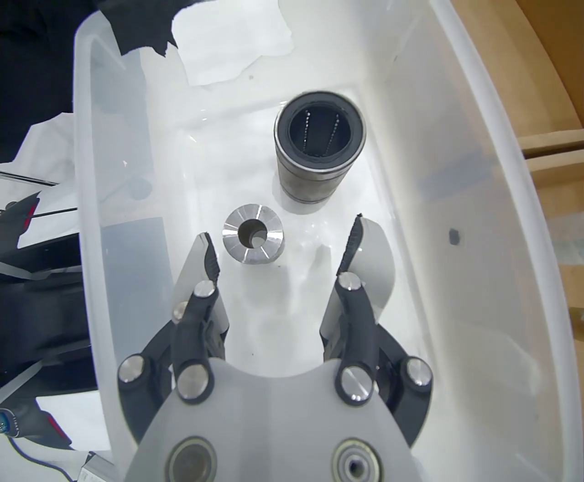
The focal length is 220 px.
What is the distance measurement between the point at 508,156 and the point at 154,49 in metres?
0.201

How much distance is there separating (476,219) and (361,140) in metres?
0.073

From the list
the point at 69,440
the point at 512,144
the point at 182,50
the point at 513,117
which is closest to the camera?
the point at 512,144

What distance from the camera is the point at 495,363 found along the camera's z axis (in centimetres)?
10.9

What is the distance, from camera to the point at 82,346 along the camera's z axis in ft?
1.449

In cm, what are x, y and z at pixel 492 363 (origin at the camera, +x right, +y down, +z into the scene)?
(11.6, 7.5, 11.1)

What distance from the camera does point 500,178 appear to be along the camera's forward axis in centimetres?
8.9

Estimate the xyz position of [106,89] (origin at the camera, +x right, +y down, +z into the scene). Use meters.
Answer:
(-0.102, -0.079, 0.117)

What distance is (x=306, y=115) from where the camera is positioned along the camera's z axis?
130mm

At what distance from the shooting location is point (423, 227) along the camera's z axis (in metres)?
0.153

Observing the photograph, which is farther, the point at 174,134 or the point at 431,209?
the point at 174,134

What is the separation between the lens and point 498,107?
8.9cm

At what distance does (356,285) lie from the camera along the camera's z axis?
8.5 cm

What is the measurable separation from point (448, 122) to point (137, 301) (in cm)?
19.1

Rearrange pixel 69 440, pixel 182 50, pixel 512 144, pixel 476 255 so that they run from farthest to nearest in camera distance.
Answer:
pixel 69 440, pixel 182 50, pixel 476 255, pixel 512 144

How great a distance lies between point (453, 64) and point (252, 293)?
192 millimetres

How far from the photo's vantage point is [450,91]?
10.5cm

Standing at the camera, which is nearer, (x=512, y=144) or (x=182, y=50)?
(x=512, y=144)

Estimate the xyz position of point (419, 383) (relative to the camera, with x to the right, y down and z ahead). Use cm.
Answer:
(4.0, 4.7, 6.2)

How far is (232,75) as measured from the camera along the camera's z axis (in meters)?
0.164

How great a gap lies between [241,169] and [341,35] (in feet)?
0.409

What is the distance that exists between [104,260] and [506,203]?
17.9cm
